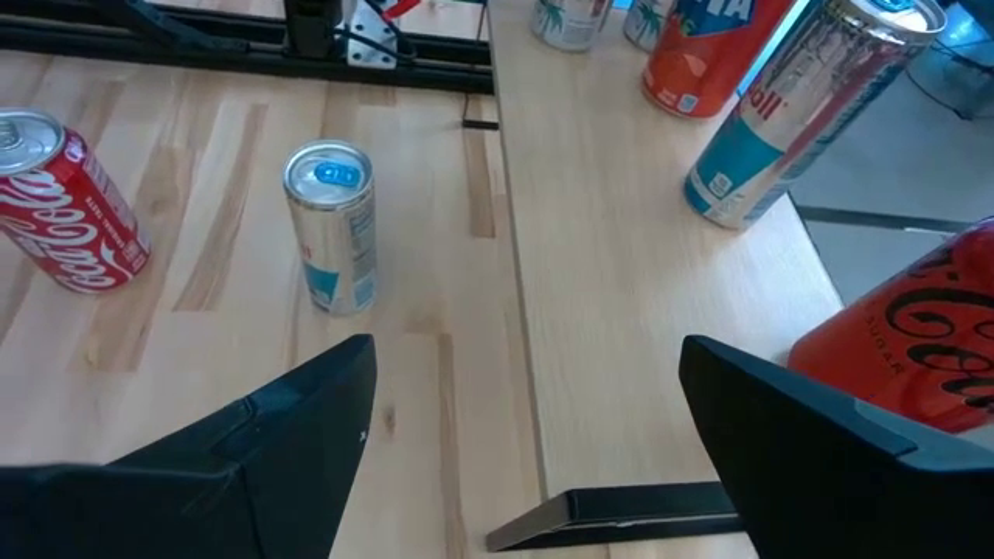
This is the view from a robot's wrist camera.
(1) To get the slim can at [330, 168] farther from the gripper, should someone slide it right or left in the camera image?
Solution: Left.
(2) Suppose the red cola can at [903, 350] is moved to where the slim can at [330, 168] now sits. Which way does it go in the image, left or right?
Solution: Left.
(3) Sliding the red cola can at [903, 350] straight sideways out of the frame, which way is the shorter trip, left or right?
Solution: Right.
